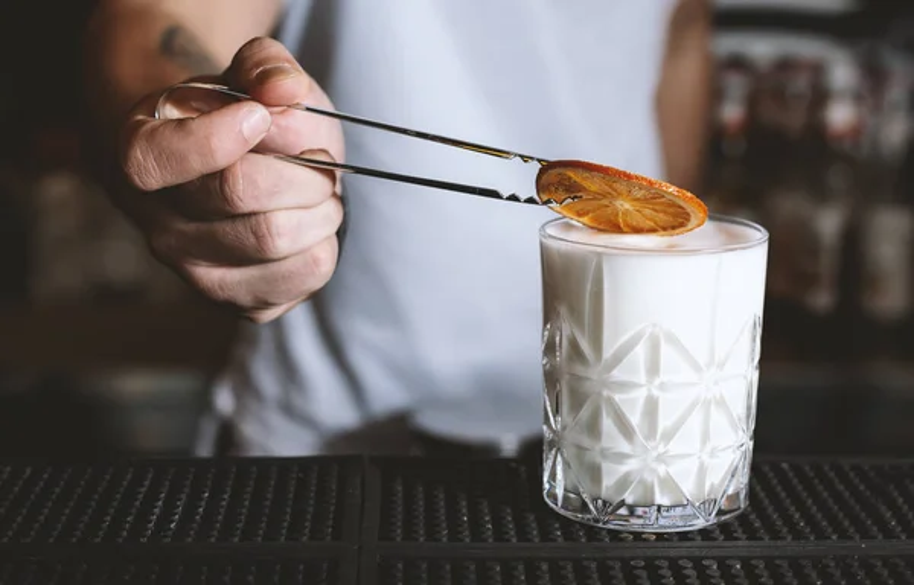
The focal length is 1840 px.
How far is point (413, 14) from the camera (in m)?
0.911
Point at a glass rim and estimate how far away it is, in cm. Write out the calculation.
Pixel: (646, 250)
Edges: (540, 238), (768, 238)
Span in the image = 768 - 540 = 228 px
Actual span ≈ 8.1 cm
Distance = focal length · actual span / span in the image = 1840 · 8.1 / 228 = 65.4 cm
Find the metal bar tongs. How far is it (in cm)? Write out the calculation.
Pixel: (384, 128)
Edges: (162, 95), (576, 198)
Span in the image = √((576 - 162)² + (198 - 95)²) = 427 px
Actual span ≈ 15.0 cm
Distance = focal length · actual span / span in the image = 1840 · 15.0 / 427 = 64.6 cm
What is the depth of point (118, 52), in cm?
84.7
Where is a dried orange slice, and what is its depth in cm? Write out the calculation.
Pixel: (619, 200)
Edges: (536, 180), (707, 218)
Span in the image = √((707 - 536)² + (218 - 180)²) = 175 px
Actual span ≈ 6.1 cm
Distance = focal length · actual span / span in the image = 1840 · 6.1 / 175 = 64.1 cm
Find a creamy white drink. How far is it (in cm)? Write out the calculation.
Pixel: (651, 372)
Edges: (642, 527), (660, 238)
Span in the image = √((660 - 642)² + (527 - 238)²) = 290 px
Actual span ≈ 10.3 cm
Distance = focal length · actual span / span in the image = 1840 · 10.3 / 290 = 65.4 cm
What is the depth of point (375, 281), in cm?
93.8
